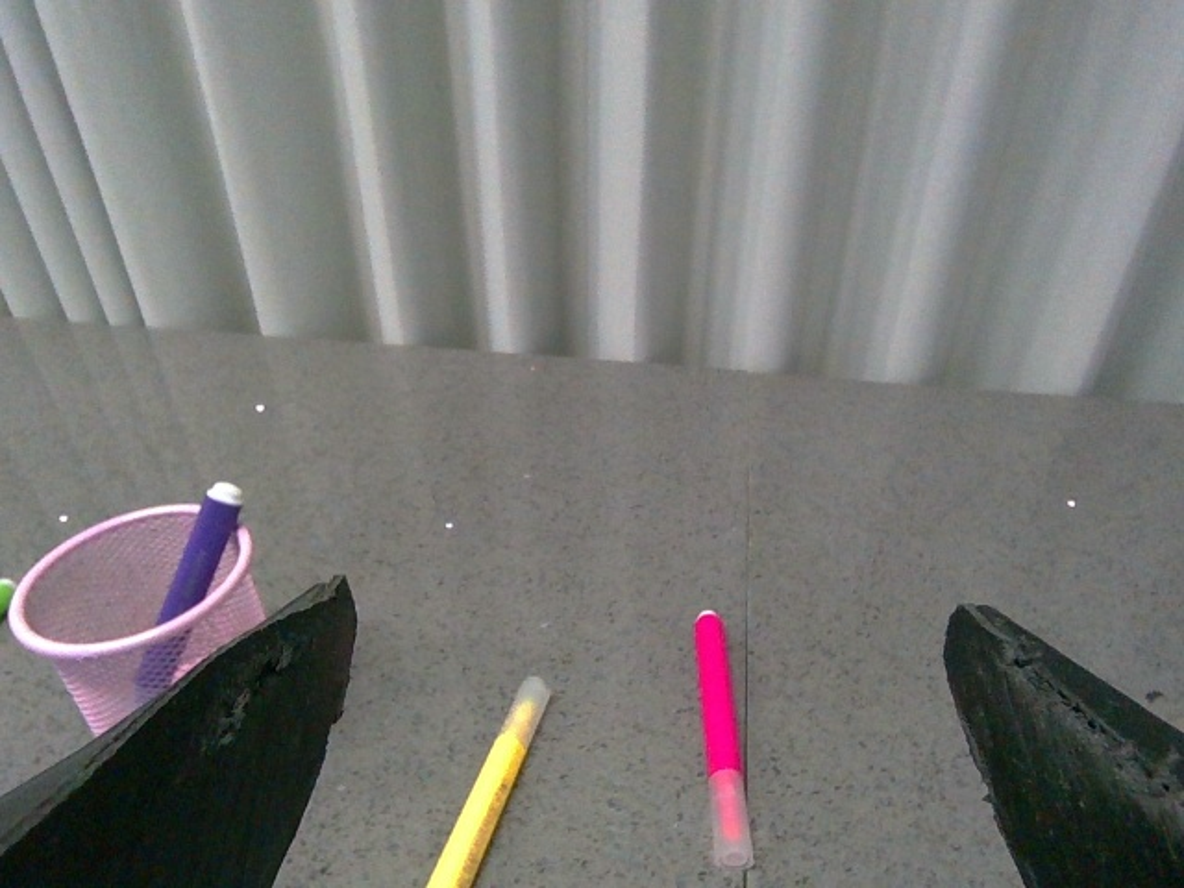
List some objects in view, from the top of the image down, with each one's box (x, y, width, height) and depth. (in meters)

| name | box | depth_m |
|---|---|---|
| purple marker | [137, 483, 105, 218] | 0.298 |
| pink mesh cup | [9, 505, 256, 231] | 0.312 |
| pink marker | [696, 610, 57, 260] | 0.301 |
| yellow marker | [427, 677, 122, 211] | 0.284 |

